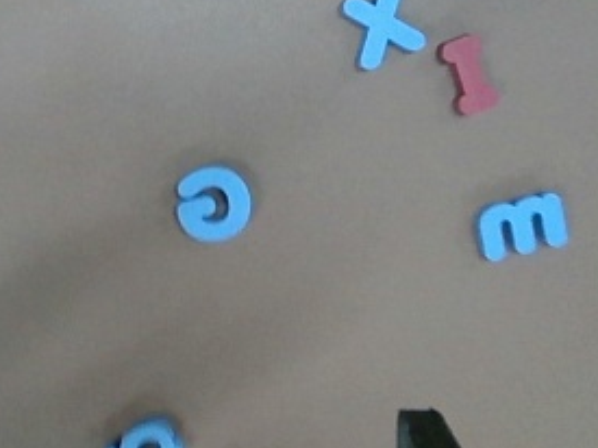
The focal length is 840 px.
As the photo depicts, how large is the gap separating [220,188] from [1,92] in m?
0.101

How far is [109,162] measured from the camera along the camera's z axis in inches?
13.87

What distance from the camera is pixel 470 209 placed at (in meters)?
0.380

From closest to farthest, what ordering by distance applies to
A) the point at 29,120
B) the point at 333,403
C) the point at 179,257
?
the point at 29,120 < the point at 179,257 < the point at 333,403

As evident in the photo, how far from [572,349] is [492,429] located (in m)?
0.051

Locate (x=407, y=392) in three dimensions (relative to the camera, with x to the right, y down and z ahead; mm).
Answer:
(47, 74, 396)

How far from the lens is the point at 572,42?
0.369 metres

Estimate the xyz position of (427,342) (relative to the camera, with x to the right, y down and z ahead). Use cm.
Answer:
(5.6, 5.1, 39.2)

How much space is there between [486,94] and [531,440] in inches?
6.36

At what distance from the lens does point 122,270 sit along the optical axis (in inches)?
14.33

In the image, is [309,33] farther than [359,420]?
No

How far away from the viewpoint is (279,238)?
0.371m

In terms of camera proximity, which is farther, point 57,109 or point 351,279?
point 351,279

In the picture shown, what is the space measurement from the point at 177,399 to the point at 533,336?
162mm

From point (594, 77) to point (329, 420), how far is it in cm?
19.1

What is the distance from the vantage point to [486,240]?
14.85 inches

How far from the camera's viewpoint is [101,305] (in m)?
0.366

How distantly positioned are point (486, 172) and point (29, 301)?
20.6 cm

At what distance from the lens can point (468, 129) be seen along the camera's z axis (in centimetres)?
37.2

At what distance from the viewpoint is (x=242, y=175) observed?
36.2 centimetres

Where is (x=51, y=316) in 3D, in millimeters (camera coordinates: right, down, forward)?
(-108, 40, 364)

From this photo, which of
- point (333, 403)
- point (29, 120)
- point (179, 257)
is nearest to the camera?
point (29, 120)

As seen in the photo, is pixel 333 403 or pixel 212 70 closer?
pixel 212 70
